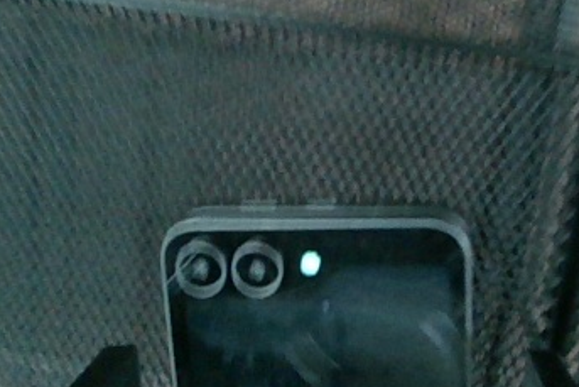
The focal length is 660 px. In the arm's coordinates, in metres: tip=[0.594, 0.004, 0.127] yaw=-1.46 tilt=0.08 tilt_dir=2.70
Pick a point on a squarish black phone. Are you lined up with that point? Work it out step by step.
Squarish black phone: pixel (319, 370)
Where the gripper would land: (337, 365)
Offset right in the picture ≈ -0.003 m
Offset up in the picture ≈ 0.003 m
Picture right, in the arm's axes = (cos(yaw), sin(yaw)) = (cos(-1.46), sin(-1.46)) = (0.111, -0.994)
Picture up, in the arm's axes = (-sin(yaw), cos(yaw)) = (0.994, 0.111)
Move = offset right * picture right + offset up * picture up = -0.003 * (0.111, -0.994) + 0.003 * (0.994, 0.111) = (0.003, 0.003) m
New position = tip + move = (0.594, 0.004) + (0.003, 0.003) = (0.597, 0.007) m
Distance to move = sqrt(0.003^2 + 0.003^2) = 0.004 m
Lined up (within 0.02 m)? 0.004 < 0.02, so yes
